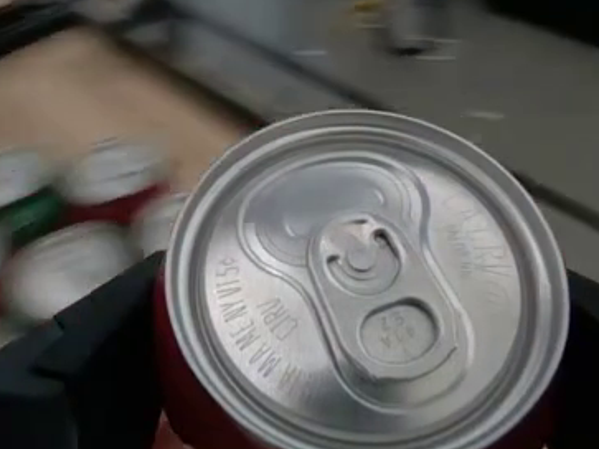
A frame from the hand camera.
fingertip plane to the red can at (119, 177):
7.7 inches
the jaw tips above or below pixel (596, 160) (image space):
below
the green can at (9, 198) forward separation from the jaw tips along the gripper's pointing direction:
7.1 inches
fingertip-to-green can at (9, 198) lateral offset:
left by 6.5 inches
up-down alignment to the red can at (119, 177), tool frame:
down by 2.1 inches
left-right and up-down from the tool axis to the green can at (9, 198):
left by 6.5 inches; down by 2.4 inches
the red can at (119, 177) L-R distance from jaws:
left by 4.1 inches
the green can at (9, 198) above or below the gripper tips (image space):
above
